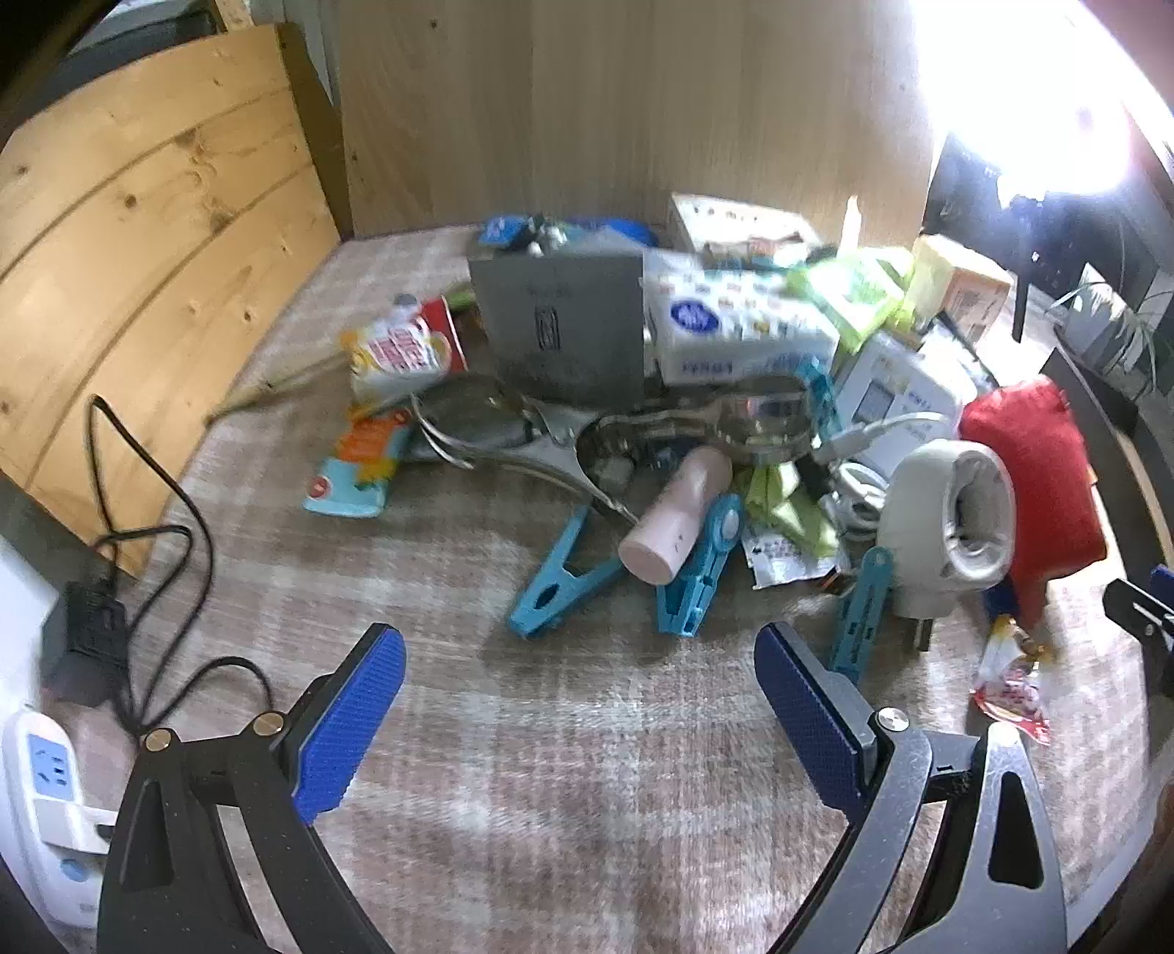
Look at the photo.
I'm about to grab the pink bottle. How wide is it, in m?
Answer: Approximately 0.019 metres.
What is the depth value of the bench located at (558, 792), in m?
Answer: Roughly 0.124 metres from the viewpoint.
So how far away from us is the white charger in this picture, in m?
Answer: Depth: 0.116 metres.
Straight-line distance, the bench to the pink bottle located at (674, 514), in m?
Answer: Estimated: 0.100 metres.
